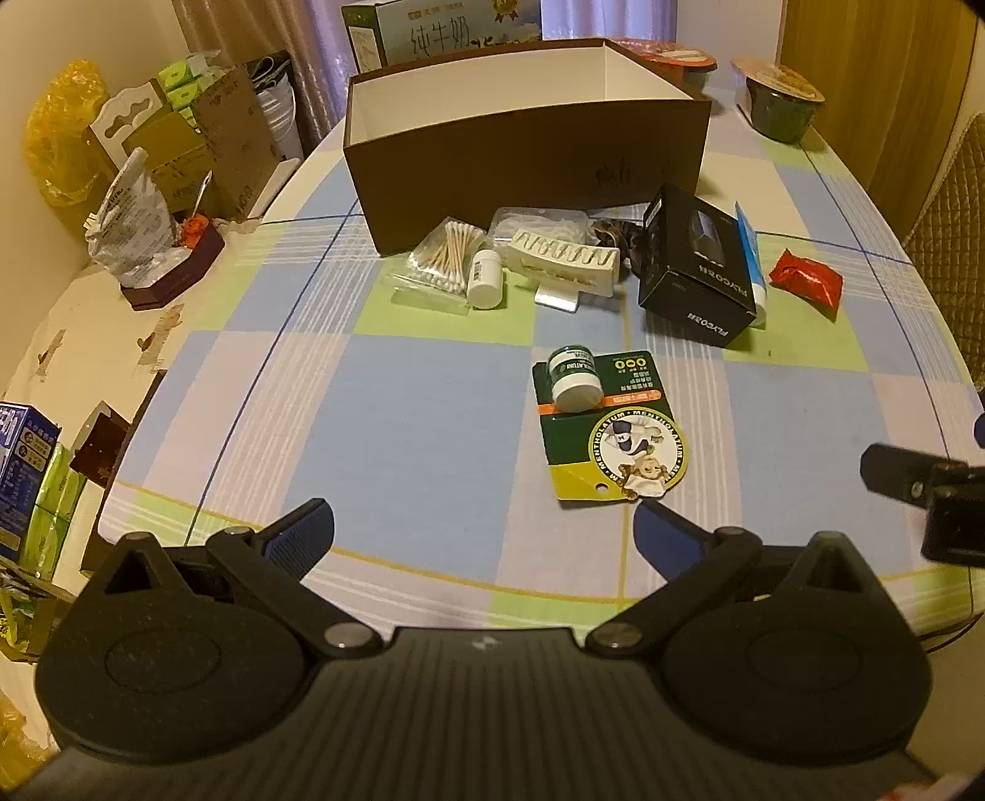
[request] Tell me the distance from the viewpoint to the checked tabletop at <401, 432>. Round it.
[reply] Roughly 31 cm from the viewpoint.
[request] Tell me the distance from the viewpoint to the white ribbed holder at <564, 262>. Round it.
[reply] Roughly 32 cm from the viewpoint.
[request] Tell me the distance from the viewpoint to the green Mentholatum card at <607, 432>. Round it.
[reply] Roughly 29 cm from the viewpoint.
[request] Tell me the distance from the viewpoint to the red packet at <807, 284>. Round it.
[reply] Roughly 33 cm from the viewpoint.
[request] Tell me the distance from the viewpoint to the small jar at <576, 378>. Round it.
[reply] Roughly 28 cm from the viewpoint.
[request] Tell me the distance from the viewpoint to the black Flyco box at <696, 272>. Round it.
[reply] Roughly 28 cm from the viewpoint.
